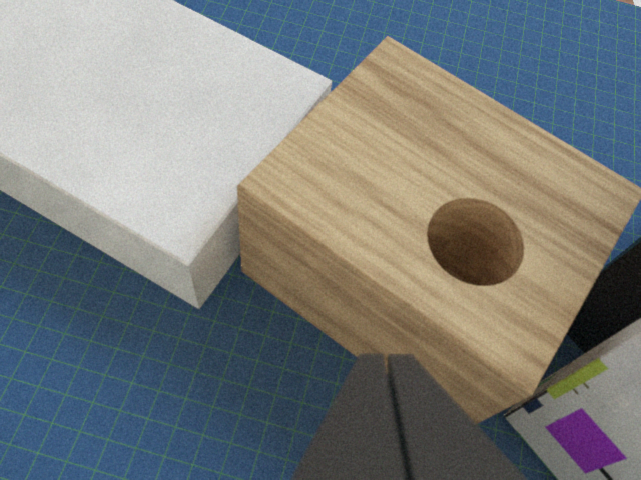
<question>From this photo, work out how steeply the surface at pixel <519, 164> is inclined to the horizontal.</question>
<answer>~0°</answer>
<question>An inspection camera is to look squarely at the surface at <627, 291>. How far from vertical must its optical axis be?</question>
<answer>~90°</answer>
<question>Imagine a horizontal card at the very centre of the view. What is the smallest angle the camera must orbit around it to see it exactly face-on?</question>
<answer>~28°</answer>
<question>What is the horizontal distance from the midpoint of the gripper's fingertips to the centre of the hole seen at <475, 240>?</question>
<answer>~6.1 cm</answer>
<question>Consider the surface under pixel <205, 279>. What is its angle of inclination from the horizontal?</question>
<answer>~90°</answer>
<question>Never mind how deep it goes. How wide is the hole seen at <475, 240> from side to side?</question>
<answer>~2.8 cm</answer>
